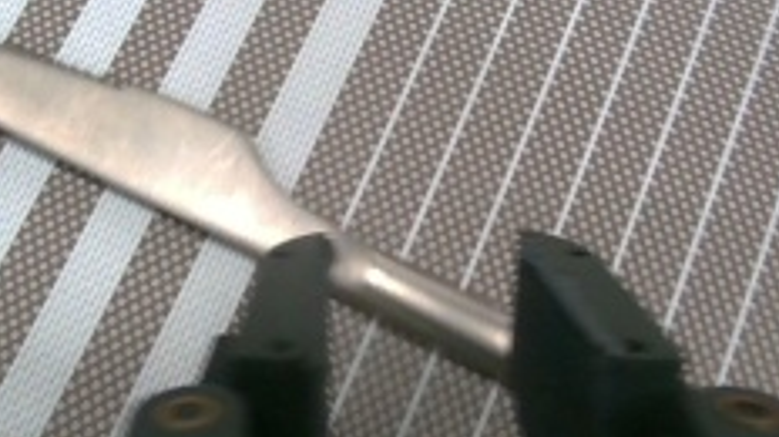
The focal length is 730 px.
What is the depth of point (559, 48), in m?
0.150
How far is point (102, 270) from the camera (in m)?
0.139
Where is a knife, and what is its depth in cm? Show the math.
Location: (139, 142)
Edge pixels: (138, 200), (187, 104)
Apparent size = sqrt((187 - 138)**2 + (200 - 104)**2) = 108 px
Real size ~ 2.1 cm
Depth = focal length * real size / apparent size = 730 * 2.1 / 108 = 14.2 cm
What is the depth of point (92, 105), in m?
0.143
